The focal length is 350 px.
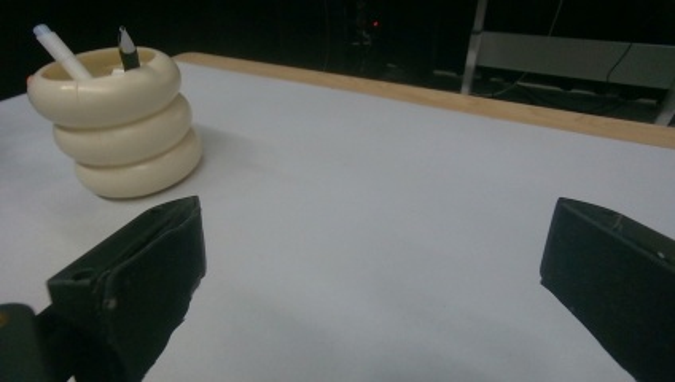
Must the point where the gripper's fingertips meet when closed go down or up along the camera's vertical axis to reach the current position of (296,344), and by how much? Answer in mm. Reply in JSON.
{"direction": "down", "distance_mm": 75}

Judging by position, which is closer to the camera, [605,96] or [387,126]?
[387,126]

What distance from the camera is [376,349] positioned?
178 mm

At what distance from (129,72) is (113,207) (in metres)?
0.108

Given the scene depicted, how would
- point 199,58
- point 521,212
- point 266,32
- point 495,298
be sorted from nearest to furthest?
point 495,298 → point 521,212 → point 199,58 → point 266,32

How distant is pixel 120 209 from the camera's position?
0.902ft

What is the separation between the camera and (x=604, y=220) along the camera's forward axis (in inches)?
2.87

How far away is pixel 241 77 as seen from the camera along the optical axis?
506mm

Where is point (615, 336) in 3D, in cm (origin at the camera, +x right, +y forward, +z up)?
(5.5, 6.8, -2.9)

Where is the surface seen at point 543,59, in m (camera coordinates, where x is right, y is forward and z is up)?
(0.869, 1.445, 0.551)

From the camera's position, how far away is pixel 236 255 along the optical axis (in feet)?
0.764

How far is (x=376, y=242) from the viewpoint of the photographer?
0.236 metres

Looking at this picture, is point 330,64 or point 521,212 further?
point 330,64

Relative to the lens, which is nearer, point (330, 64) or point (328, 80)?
point (328, 80)

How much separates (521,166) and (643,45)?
1428mm

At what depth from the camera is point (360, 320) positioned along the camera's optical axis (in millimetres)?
191

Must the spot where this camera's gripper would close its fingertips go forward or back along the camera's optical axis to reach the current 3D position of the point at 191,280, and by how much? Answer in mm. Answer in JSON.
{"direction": "back", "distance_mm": 33}

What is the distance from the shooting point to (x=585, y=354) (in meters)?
0.171

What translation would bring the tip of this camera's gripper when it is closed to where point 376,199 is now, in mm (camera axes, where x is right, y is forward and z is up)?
(22, 160, -1)

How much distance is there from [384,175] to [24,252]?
0.273 m

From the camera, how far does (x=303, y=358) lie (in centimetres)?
17.6

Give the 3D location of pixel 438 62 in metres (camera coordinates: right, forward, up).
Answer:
(0.503, 1.711, 0.633)

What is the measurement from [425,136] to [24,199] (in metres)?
0.365

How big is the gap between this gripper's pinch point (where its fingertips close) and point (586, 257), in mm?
60

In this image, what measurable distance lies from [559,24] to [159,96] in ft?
6.049

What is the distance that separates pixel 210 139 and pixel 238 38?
4.746 feet

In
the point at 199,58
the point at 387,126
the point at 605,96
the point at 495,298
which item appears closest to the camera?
the point at 495,298
